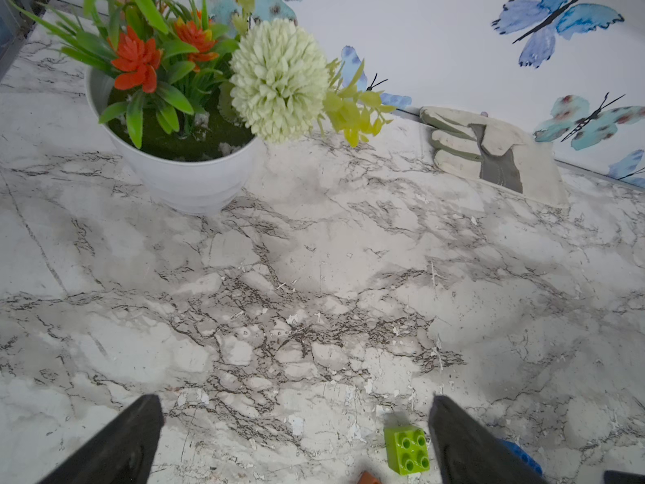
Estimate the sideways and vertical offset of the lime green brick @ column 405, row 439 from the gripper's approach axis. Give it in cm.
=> It's 10.7cm to the right and 17.3cm down in the gripper's frame.
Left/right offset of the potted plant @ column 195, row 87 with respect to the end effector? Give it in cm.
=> Just about 6.2cm to the left.
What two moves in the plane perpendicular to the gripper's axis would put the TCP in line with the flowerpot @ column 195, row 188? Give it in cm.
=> Aligning the claw with the flowerpot @ column 195, row 188 in the gripper frame takes 7.5cm to the left and 3.1cm up.
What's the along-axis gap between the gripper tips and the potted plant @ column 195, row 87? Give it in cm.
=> 14.2cm.
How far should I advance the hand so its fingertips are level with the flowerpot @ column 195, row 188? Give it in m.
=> Still 0.152m.
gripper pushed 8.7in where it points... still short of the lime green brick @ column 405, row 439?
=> No.
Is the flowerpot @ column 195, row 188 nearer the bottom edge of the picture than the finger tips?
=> No.
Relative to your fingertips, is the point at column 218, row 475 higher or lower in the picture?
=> In the picture, the point at column 218, row 475 appears lower than the fingertips.
